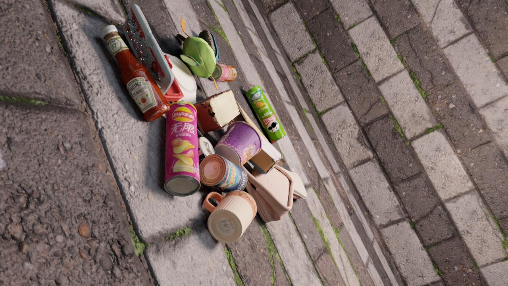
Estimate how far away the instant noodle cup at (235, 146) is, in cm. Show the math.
Opposite edges: (250, 125), (228, 160)
True size parallel to the image plane: about 10.8 cm
Size in the image = sqrt((250 - 228)^2 + (160 - 125)^2) = 41 px
Focal length: about 360 px
Depth = focal length * true size / size in the image = 360 * 10.8 / 41 = 94.8 cm
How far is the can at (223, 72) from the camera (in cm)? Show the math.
Opposite edges: (211, 75), (237, 75)
True size parallel to the image plane: about 8.8 cm
Size in the image = 237 - 211 = 26 px
Depth = focal length * true size / size in the image = 360 * 8.8 / 26 = 121.8 cm
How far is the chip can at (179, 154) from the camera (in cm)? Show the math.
Opposite edges: (182, 101), (182, 196)
True size parallel to the image plane: about 19.9 cm
Size in the image = 196 - 101 = 95 px
Depth = focal length * true size / size in the image = 360 * 19.9 / 95 = 75.4 cm
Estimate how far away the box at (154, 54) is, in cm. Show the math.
Opposite edges: (127, 12), (176, 100)
True size parallel to the image plane: about 22.8 cm
Size in the image = sqrt((176 - 127)^2 + (100 - 12)^2) = 101 px
Depth = focal length * true size / size in the image = 360 * 22.8 / 101 = 81.3 cm
